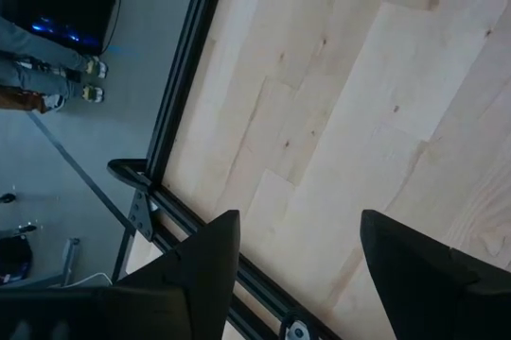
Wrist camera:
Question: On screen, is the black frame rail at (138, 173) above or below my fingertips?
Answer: above

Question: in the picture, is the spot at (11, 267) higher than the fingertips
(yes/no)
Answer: no

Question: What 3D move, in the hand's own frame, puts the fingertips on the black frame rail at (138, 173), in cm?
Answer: left by 21.6 / down by 10.1 / forward by 33.3

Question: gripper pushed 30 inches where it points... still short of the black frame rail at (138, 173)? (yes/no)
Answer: no

